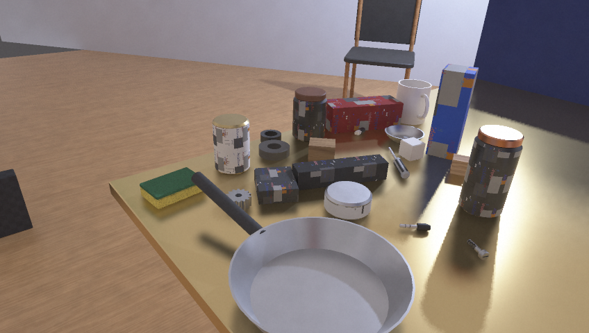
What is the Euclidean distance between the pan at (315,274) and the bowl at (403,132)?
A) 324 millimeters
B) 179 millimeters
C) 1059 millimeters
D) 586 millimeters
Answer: D)
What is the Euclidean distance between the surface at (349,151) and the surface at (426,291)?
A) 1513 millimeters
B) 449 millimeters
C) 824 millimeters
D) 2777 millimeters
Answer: B)
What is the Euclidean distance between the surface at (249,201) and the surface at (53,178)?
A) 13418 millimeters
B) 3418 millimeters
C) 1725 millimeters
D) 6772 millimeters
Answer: C)
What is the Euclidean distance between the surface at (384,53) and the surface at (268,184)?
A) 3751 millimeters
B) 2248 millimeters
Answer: B)
